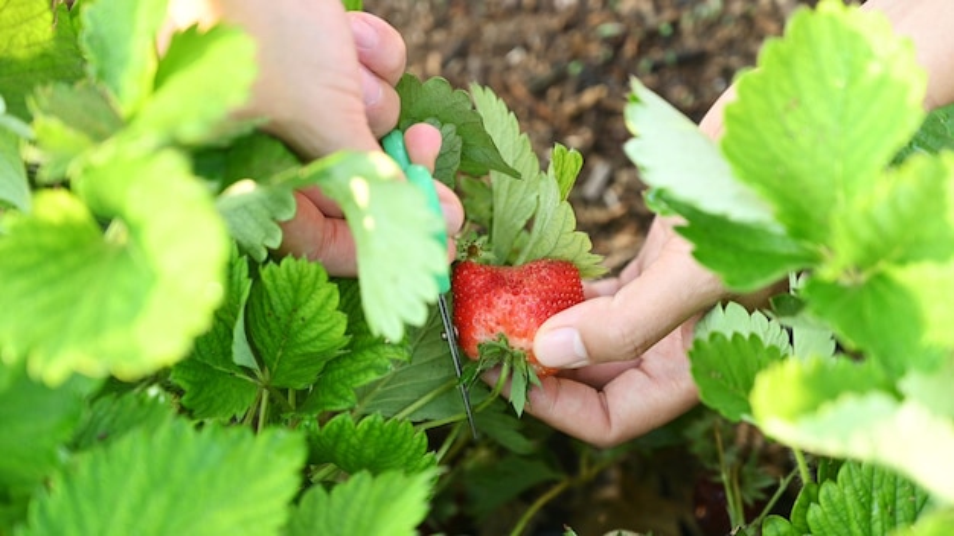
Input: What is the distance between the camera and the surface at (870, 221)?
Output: 0.484 metres.
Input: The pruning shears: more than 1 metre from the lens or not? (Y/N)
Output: N.
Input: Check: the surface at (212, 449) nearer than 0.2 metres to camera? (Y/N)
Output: N.
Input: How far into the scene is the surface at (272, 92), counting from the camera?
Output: 0.573 metres.
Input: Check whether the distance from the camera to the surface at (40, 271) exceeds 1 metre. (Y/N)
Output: N.
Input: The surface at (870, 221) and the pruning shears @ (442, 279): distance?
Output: 0.185 metres.
